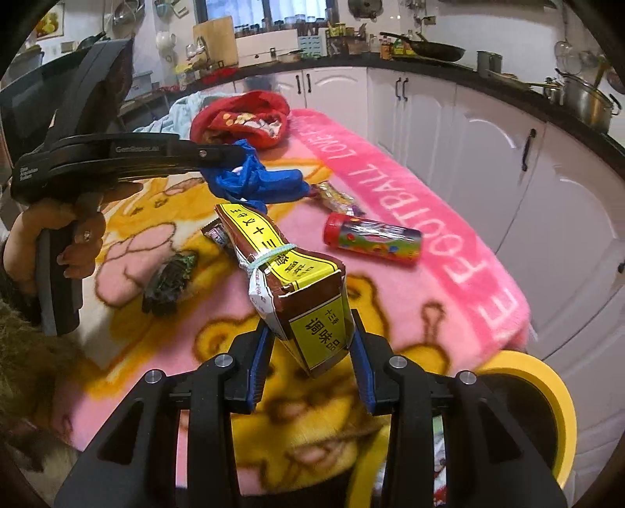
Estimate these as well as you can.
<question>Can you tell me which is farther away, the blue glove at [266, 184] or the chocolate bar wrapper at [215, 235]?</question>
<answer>The chocolate bar wrapper</answer>
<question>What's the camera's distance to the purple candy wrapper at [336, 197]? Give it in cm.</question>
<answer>25.7cm</answer>
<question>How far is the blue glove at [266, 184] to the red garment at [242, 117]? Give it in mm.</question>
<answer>296mm</answer>
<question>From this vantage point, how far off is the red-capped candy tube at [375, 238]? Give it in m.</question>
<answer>0.206m</answer>
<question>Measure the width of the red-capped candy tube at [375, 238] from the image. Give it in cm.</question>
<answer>3.2cm</answer>
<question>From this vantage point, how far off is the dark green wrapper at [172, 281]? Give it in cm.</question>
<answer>20.2cm</answer>
